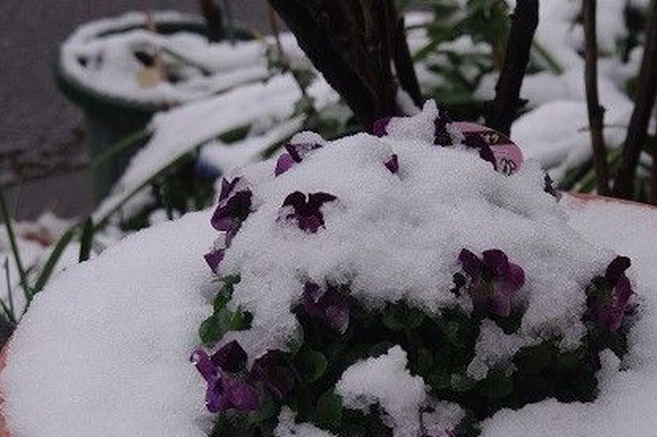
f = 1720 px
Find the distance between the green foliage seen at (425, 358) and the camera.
76.2 centimeters.
